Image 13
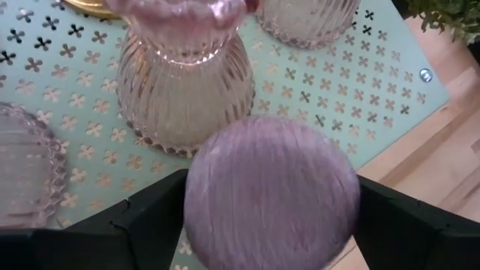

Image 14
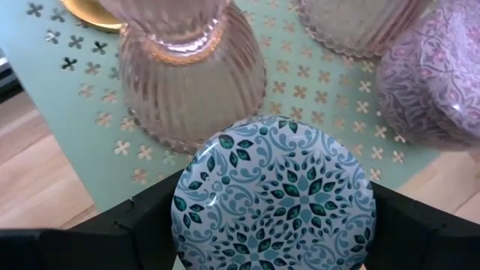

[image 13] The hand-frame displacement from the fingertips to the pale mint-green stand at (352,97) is 5.6 centimeters to the right, 2.8 centimeters up and 4.7 centimeters forward.
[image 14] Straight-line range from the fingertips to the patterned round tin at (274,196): 3.6 centimeters.
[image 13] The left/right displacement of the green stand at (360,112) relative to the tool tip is 6.0 centimeters to the right.
